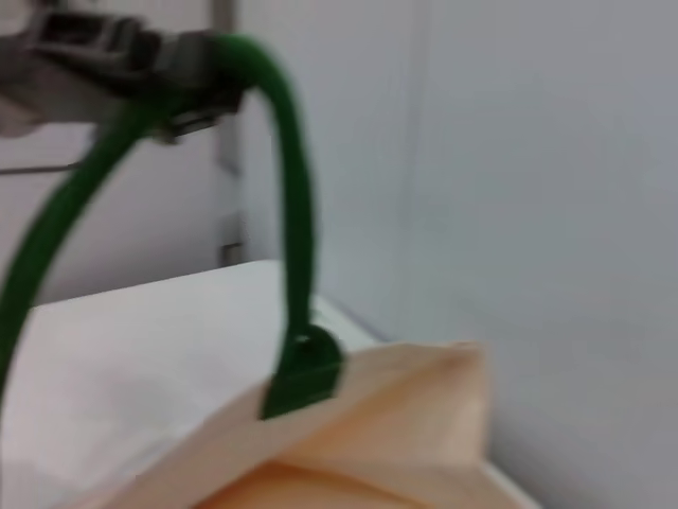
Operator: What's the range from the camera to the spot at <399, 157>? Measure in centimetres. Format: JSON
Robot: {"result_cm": 53.5}
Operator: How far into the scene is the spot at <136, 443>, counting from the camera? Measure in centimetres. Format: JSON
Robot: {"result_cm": 49.6}
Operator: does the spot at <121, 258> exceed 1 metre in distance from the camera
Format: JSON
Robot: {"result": false}
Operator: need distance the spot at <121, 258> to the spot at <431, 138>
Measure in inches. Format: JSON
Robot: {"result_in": 18.3}
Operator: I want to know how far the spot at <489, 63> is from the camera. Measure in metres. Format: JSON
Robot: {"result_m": 0.421}
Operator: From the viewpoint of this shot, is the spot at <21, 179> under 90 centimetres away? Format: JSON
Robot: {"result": true}
